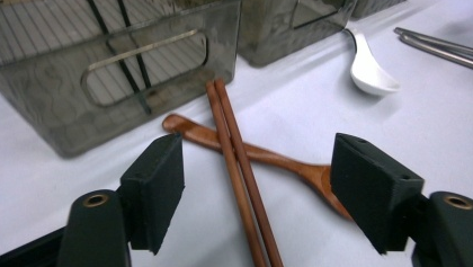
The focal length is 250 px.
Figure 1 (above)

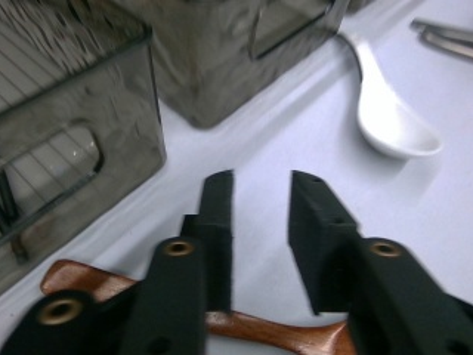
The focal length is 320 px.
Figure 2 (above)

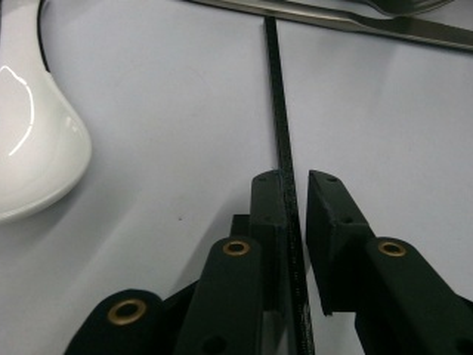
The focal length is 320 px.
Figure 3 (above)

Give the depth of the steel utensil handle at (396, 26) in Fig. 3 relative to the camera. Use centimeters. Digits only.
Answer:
17.2
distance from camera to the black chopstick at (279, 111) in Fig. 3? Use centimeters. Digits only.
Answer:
14.0
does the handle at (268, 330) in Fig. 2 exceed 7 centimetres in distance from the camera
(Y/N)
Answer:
Y
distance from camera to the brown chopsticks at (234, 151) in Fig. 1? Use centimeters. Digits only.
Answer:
17.2
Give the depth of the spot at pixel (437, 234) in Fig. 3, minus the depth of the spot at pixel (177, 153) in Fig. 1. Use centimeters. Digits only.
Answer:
2.4
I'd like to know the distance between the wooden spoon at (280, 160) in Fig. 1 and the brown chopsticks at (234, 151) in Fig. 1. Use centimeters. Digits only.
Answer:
3.2
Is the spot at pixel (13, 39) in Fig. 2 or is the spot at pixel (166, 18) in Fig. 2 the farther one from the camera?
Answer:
spot at pixel (13, 39) in Fig. 2
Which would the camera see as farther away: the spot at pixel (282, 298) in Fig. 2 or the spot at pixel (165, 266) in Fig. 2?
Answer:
spot at pixel (282, 298) in Fig. 2
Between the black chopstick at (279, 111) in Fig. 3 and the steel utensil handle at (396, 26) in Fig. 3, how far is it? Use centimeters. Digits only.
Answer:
9.6
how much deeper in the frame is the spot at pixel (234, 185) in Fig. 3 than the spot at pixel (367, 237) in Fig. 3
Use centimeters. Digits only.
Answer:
5.1
